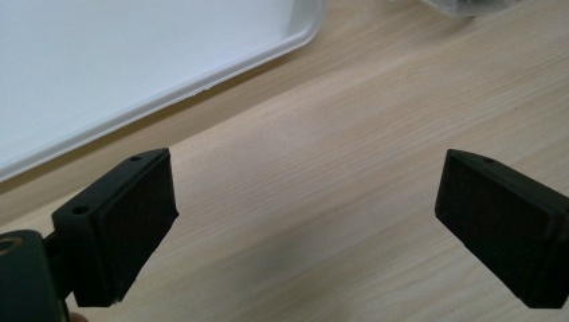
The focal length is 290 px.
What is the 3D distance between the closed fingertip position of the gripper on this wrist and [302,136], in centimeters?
5.5

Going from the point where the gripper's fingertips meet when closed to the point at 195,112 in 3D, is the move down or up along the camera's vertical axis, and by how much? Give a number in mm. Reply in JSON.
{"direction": "up", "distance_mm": 31}

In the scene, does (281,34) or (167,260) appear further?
(281,34)

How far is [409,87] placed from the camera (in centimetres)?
17.5

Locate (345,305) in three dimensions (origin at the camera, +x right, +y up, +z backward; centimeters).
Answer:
(2.9, -6.8, -13.6)

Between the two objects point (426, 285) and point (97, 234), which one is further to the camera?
point (426, 285)

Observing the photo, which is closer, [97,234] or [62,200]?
[97,234]

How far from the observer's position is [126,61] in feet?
0.592

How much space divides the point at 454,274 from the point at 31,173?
225 mm

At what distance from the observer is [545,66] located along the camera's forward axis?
18.0cm

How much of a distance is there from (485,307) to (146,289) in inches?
6.30

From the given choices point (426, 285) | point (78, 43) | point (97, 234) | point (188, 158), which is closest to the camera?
point (97, 234)

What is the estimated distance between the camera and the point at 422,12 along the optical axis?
0.636ft

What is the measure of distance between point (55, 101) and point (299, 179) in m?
0.152

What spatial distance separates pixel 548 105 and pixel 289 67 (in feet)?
0.511

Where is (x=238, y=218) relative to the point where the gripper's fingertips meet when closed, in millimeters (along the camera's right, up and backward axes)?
(-34, -27, -38)

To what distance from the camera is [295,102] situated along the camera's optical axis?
0.171 metres

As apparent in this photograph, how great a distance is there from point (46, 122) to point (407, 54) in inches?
8.68

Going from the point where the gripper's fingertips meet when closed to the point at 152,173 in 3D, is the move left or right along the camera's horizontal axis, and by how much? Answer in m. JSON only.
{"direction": "left", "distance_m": 0.047}

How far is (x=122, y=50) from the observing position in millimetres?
183

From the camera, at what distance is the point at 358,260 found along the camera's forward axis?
0.468 ft

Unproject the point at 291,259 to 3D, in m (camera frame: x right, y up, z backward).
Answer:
(0.003, -0.048, -0.143)

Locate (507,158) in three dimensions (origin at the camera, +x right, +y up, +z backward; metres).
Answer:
(0.124, 0.001, -0.160)

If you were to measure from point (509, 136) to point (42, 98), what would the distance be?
0.274 m

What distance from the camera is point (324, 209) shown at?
0.495 feet

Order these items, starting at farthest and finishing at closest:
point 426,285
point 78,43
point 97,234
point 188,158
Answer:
point 78,43 > point 188,158 > point 426,285 > point 97,234

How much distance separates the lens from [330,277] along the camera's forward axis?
14.0 cm
